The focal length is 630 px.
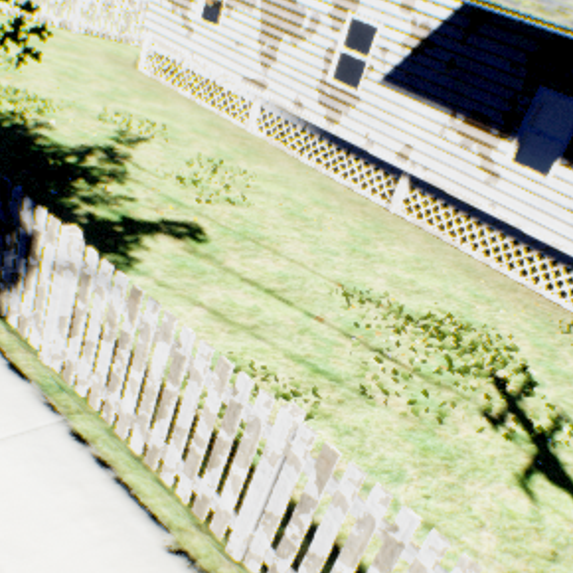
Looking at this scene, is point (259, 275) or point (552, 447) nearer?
point (552, 447)

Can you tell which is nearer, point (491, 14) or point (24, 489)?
point (24, 489)

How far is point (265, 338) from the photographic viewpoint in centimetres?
737

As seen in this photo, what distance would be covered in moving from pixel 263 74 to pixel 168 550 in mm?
14762

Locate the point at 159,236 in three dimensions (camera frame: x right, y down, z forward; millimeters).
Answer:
(-1779, -673, 9110)

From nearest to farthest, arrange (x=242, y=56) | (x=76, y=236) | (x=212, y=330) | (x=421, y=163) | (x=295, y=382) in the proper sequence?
(x=76, y=236) → (x=295, y=382) → (x=212, y=330) → (x=421, y=163) → (x=242, y=56)

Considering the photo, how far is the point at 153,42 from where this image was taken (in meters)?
19.7

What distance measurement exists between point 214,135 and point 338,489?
44.2ft

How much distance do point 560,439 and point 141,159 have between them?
344 inches

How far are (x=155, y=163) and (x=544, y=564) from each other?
31.6 ft

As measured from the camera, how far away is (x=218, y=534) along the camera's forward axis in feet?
14.2

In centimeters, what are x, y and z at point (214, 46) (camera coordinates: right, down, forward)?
(-192, -646, 1803)

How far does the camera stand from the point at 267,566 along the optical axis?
14.2ft

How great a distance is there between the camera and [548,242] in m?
12.5

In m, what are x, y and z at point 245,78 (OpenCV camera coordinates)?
(-1.03, -5.44, 17.39)

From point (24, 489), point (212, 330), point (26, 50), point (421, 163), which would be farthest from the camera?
point (421, 163)

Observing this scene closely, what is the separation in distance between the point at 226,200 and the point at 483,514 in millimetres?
7500

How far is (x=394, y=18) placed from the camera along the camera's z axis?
14.4m

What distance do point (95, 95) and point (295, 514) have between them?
45.3 ft

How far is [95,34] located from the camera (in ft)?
76.0

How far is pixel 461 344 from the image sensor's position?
29.4ft

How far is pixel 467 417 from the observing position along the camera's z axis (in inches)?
283

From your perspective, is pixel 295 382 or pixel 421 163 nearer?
pixel 295 382
